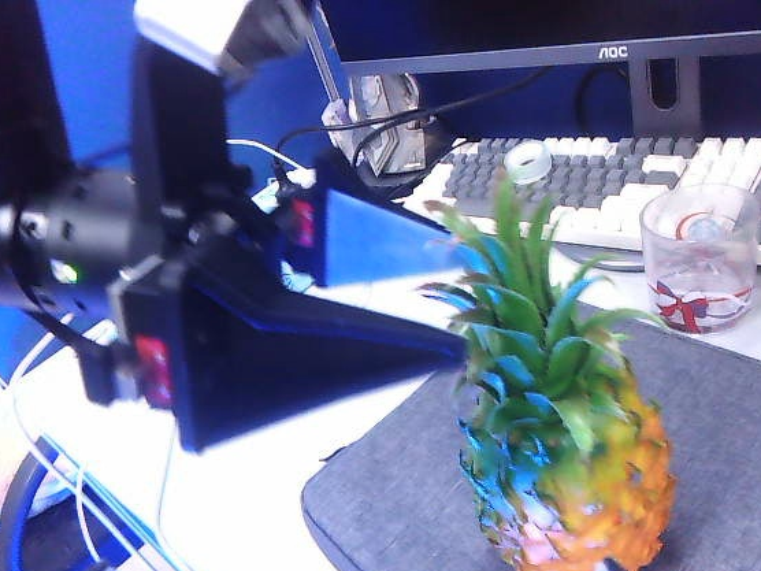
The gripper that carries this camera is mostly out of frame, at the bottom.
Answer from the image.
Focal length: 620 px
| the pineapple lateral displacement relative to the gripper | right by 7.0 cm |
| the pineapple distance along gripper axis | 13.6 cm |
